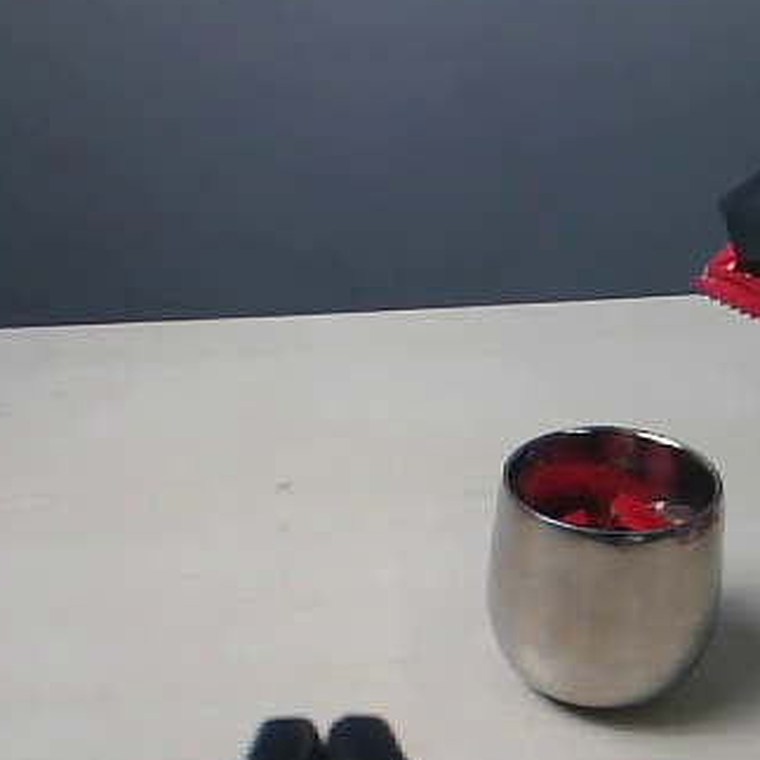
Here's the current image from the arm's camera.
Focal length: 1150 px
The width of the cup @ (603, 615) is 75 mm.
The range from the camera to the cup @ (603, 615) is 377 mm.
